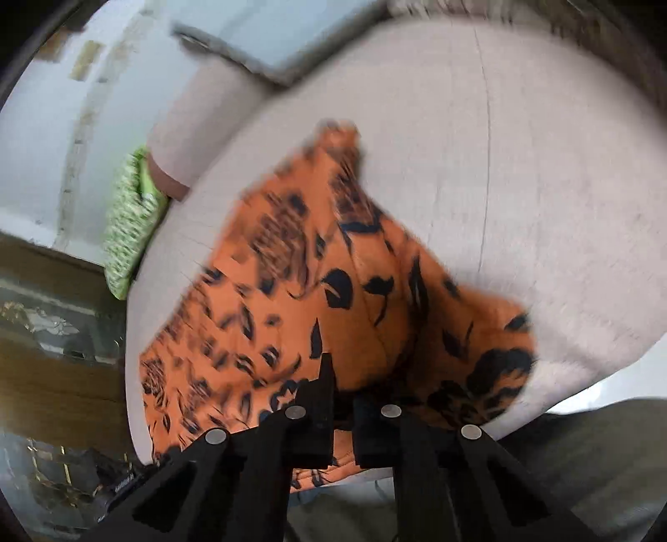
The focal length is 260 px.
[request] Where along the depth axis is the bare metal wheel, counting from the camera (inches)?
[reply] Not in this picture.
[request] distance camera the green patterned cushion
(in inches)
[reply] 23.0 inches.
